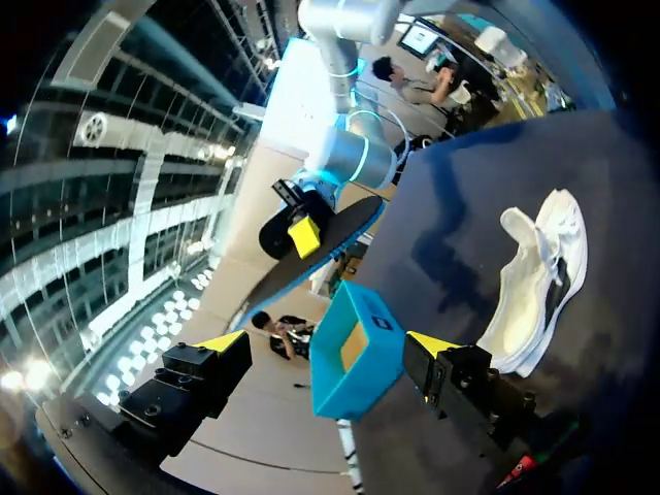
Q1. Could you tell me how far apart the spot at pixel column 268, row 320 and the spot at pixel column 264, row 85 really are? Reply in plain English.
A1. Straight line: 6.24 m.

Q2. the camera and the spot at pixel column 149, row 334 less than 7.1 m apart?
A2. yep

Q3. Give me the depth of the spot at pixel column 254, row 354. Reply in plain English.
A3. Estimated at 2.04 m.

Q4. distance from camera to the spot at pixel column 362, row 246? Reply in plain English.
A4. About 2.11 m from the camera.

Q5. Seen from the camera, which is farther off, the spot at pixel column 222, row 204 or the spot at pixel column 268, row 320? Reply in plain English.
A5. The spot at pixel column 222, row 204 is the farther one.

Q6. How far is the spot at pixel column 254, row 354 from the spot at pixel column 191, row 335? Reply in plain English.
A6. Straight line: 0.70 m.

